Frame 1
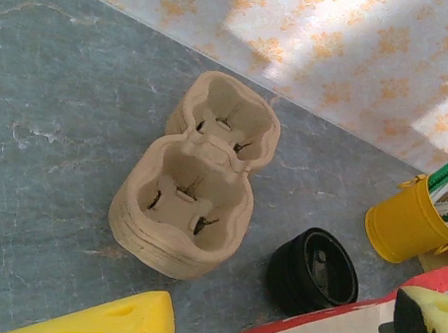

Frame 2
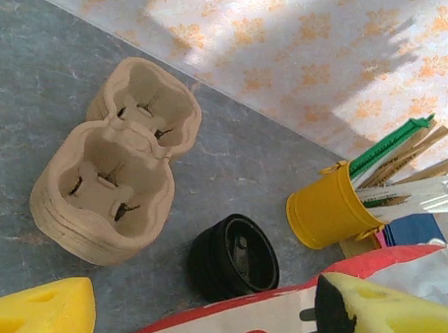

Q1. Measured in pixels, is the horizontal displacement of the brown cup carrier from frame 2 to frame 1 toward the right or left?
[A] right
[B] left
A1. [A] right

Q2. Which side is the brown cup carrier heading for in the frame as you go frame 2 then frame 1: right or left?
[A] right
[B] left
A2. [A] right

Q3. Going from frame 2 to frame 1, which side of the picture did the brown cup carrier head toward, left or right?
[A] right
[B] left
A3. [A] right

